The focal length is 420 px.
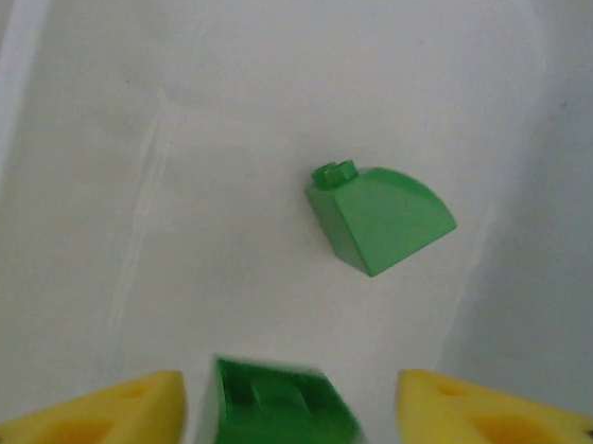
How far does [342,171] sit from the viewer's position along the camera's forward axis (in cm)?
12.5

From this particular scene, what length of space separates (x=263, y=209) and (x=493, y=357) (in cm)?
10.0

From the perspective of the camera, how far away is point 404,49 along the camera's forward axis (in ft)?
0.484

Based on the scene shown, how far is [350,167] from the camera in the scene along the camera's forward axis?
0.126 metres

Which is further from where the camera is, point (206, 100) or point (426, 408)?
point (206, 100)

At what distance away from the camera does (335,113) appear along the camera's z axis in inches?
5.76

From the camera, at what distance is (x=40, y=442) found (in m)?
0.062

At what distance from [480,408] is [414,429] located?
0.016 m

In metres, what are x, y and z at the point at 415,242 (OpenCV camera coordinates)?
(0.035, 0.006, 0.125)

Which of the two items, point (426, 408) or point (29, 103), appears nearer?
point (426, 408)

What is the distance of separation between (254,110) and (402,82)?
5.4cm

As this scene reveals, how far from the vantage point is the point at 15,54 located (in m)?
0.127

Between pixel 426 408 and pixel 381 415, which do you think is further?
pixel 381 415

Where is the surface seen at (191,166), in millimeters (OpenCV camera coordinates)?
(-35, -18, 139)

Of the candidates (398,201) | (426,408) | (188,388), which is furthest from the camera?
(188,388)

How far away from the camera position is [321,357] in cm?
15.7

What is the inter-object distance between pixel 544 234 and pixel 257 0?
12.7 centimetres

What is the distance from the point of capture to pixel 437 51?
150 mm

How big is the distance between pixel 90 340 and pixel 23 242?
0.129ft

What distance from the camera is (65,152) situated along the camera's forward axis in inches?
5.24

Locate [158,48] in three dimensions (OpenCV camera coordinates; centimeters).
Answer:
(-4.4, -5.5, 13.2)

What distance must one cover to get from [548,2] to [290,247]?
0.121 metres

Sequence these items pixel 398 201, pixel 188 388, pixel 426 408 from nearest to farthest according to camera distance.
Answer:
pixel 426 408 → pixel 398 201 → pixel 188 388
